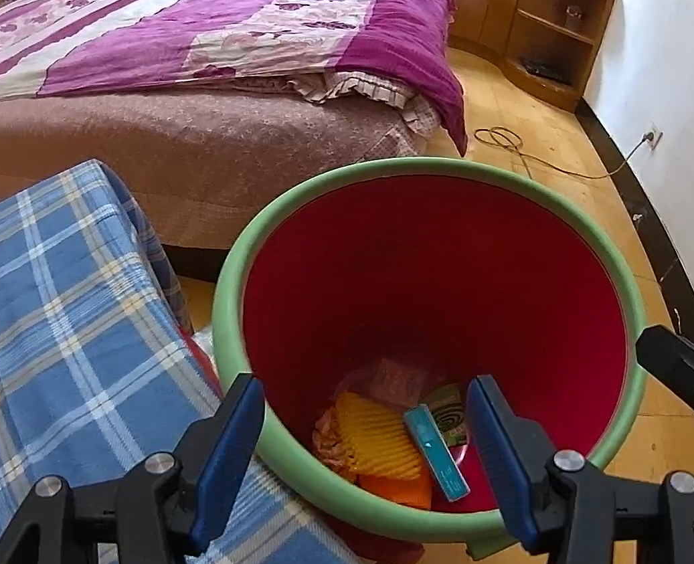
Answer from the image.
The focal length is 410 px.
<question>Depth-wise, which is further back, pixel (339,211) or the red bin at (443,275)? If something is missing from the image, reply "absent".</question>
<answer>the red bin at (443,275)</answer>
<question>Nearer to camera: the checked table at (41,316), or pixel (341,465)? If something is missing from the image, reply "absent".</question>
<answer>the checked table at (41,316)</answer>
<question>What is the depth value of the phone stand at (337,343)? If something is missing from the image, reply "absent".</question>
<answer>absent</answer>
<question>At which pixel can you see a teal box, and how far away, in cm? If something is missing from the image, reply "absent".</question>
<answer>(436,453), 30.7 centimeters</answer>
